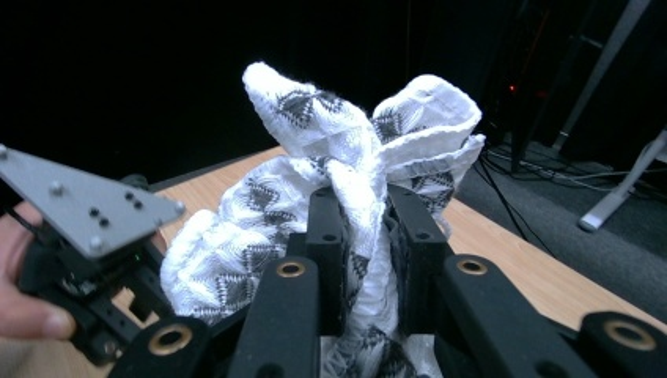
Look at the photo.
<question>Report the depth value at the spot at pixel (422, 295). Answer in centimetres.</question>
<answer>The spot at pixel (422, 295) appears at a camera distance of 7.8 centimetres.</answer>
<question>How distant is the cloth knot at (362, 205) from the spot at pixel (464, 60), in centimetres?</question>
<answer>The actual distance between the spot at pixel (464, 60) and the cloth knot at (362, 205) is close to 149.1 centimetres.</answer>
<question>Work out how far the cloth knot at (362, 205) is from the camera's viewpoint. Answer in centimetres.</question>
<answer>The distance between the lens and the cloth knot at (362, 205) is 8.8 centimetres.</answer>
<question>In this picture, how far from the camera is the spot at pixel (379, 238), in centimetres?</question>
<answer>The spot at pixel (379, 238) sits 8.8 centimetres from the camera.</answer>
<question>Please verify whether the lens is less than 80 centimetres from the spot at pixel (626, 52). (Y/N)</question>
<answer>N.</answer>
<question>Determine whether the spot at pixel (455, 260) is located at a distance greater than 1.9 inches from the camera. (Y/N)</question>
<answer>Y.</answer>
